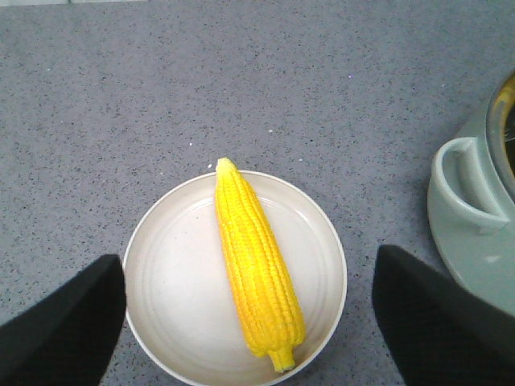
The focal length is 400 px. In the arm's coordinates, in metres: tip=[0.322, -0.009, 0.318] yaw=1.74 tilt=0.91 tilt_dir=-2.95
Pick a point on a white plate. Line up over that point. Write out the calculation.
White plate: pixel (181, 311)
Where the gripper would land: (249, 360)
Error right in the picture ≈ -0.059 m
Error up in the picture ≈ 0.039 m
Picture right, in the arm's axes = (cos(yaw), sin(yaw)) = (cos(1.74), sin(1.74)) = (-0.168, 0.986)
Picture up, in the arm's axes = (-sin(yaw), cos(yaw)) = (-0.986, -0.168)
Move = error right · picture right + error up · picture up = -0.059 · (-0.168, 0.986) + 0.039 · (-0.986, -0.168) = (-0.029, -0.065) m
Goal = tip + move = (0.322, -0.009) + (-0.029, -0.065) = (0.293, -0.074) m
Length of the move = √((-0.029)² + (-0.065)²) = 0.071 m
Lined up to begin with (within 0.02 m)? 0.071 ≥ 0.02, so no
